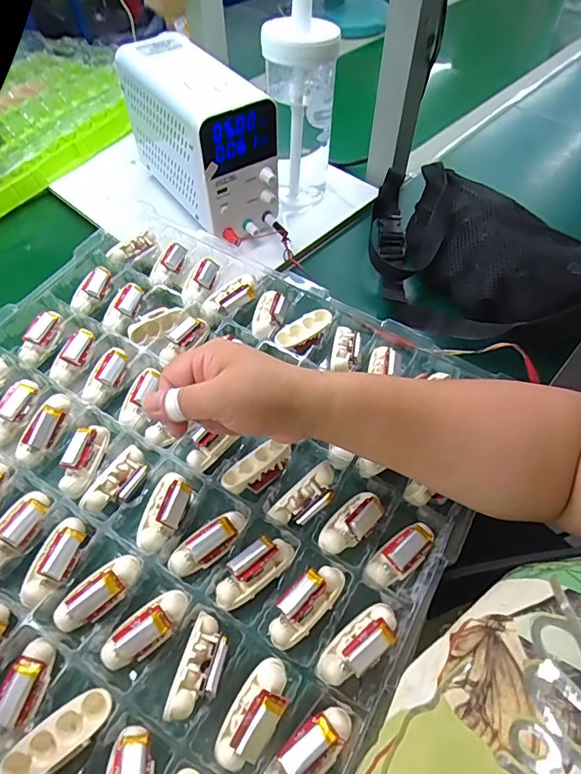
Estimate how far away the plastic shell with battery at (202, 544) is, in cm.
35.0
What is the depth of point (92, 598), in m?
0.316
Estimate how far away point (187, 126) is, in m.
0.487
